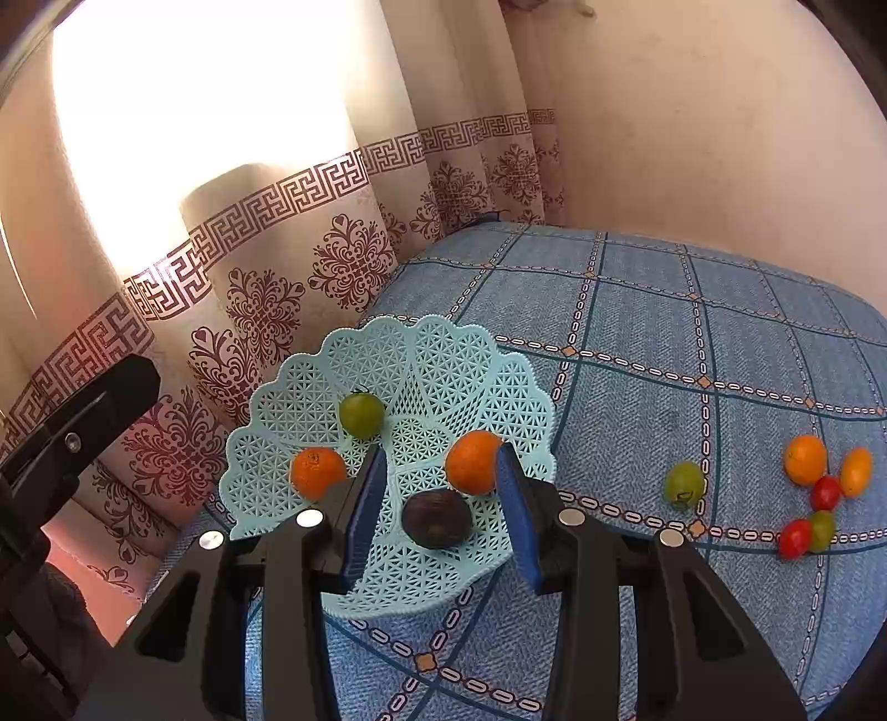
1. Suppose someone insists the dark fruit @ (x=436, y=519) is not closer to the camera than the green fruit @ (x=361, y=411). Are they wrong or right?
Wrong
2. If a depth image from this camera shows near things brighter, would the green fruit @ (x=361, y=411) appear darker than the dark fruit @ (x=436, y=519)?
Yes
